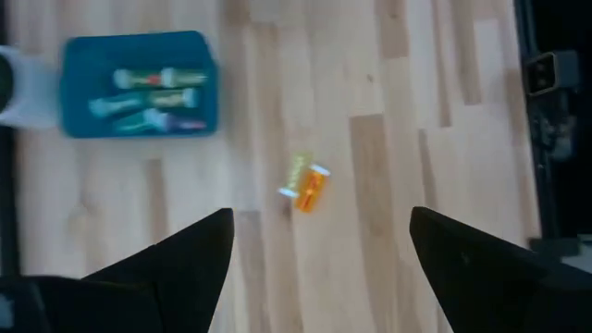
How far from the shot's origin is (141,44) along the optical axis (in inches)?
14.59

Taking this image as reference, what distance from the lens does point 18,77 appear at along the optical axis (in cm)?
36.0

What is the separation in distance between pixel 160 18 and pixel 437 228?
0.469 meters

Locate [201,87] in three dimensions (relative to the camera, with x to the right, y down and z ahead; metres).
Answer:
(-0.133, -0.112, 0.408)

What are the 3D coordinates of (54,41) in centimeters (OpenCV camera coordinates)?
(-35.4, -18.6, 42.9)

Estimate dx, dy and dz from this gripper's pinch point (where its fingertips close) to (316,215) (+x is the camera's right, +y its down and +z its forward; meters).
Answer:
(0.015, 0.042, 0.295)

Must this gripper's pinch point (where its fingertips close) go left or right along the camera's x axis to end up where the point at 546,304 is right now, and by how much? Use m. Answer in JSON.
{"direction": "right", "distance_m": 0.036}

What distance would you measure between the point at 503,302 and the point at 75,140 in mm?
518

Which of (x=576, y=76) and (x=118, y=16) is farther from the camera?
(x=118, y=16)

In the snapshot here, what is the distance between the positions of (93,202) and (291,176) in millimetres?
285

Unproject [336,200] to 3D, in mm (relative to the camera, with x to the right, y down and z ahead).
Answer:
(51, 41, 403)

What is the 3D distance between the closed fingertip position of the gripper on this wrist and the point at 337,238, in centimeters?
30.5

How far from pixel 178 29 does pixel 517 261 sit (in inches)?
18.50

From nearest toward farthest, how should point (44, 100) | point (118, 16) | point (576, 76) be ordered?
point (576, 76) → point (44, 100) → point (118, 16)

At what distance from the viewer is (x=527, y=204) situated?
38.9cm

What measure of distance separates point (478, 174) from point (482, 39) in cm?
18.0

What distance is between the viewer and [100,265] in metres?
0.421

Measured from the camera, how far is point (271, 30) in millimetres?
412

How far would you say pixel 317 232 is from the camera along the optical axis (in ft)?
1.327

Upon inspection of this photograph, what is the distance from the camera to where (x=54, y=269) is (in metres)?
0.424

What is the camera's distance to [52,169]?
1.398 feet

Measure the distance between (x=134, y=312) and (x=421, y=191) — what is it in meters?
0.394

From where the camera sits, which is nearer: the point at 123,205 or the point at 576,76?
the point at 576,76

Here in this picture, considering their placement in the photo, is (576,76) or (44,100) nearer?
(576,76)

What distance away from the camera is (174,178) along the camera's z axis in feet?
1.365

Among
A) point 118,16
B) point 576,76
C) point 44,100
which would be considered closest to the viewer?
point 576,76

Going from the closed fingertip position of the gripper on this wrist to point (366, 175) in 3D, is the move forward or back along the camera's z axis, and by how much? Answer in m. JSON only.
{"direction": "forward", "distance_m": 0.292}
